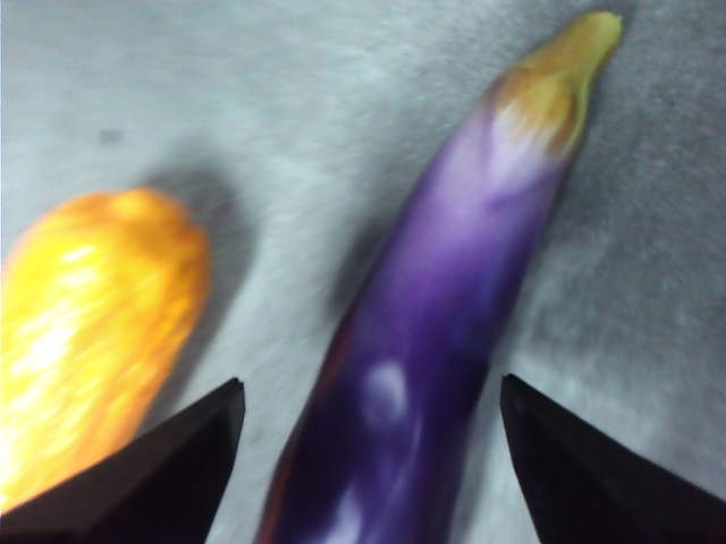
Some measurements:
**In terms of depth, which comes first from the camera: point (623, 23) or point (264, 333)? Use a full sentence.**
Comparing point (623, 23) with point (264, 333), the nearer to the camera is point (623, 23).

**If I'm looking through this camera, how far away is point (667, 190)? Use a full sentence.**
From the lens, point (667, 190) is about 12.7 cm away.

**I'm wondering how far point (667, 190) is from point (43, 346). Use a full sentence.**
The actual distance between point (43, 346) and point (667, 190) is close to 15.7 cm.

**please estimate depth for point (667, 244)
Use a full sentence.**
From the look of it, point (667, 244) is 12.8 cm from the camera.

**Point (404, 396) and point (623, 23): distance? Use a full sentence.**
From point (404, 396) to point (623, 23) it is 10.4 cm.

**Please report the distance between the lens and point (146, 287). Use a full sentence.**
Point (146, 287) lies at roughly 12.7 cm from the camera.

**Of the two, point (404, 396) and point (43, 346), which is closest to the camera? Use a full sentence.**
Of point (404, 396) and point (43, 346), the lower depth value goes to point (404, 396).

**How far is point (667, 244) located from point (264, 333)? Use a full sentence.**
The estimated distance from point (264, 333) to point (667, 244) is 11.2 cm.

